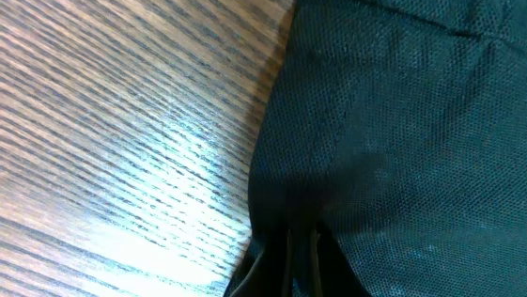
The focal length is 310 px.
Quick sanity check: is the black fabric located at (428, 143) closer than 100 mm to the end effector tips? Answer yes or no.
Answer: Yes
